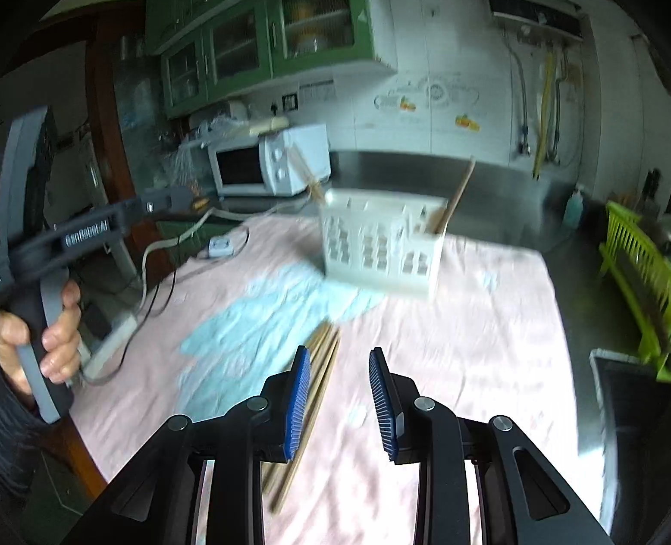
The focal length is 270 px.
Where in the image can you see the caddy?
[380,243]

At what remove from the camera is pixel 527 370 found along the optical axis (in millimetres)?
264

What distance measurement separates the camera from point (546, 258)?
1.655ft

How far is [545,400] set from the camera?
0.221 meters

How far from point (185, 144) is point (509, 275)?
1.454 meters

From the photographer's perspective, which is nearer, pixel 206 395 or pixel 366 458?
pixel 366 458

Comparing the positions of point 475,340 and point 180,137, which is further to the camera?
point 180,137

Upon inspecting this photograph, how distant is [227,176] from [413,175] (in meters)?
0.798

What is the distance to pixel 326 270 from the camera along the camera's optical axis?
0.465 m

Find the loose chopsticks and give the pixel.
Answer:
[314, 392]

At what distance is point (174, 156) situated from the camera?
3.650ft

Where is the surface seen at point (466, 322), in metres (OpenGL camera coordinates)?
(0.193, -0.072, -0.352)

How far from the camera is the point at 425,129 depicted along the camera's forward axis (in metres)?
0.924

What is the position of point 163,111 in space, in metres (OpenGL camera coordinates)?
(-0.980, 0.946, -1.078)

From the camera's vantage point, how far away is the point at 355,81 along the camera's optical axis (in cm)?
91.6

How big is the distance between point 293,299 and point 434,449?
0.392m

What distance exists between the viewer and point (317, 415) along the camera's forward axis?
0.263m

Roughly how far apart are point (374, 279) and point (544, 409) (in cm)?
32.0
